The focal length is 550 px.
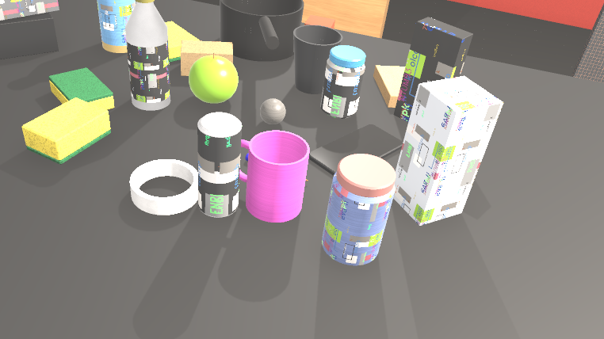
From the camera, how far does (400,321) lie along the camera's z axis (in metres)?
0.613

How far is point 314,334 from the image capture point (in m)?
0.586

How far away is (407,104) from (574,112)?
0.356 meters

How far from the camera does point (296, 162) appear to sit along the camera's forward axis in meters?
0.672

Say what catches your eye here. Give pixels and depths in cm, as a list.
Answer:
- sponge [82,88]: 88.5 cm
- bottle [147,54]: 84.8 cm
- box [431,59]: 88.8 cm
- jar [358,208]: 61.3 cm

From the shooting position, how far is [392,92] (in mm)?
999

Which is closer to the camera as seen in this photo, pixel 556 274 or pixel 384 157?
pixel 556 274

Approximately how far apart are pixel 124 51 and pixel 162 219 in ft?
1.620

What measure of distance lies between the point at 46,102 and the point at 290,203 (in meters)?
0.472

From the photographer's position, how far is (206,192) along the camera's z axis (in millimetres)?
689

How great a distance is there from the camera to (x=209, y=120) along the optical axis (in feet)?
2.147

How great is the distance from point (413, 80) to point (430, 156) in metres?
0.265

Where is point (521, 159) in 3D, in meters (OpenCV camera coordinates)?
(0.360, -0.016, 0.910)

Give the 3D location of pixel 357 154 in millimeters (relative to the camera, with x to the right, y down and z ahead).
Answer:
(66, -17, 647)

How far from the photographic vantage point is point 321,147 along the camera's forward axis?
33.84 inches

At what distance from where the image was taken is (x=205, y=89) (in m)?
0.901
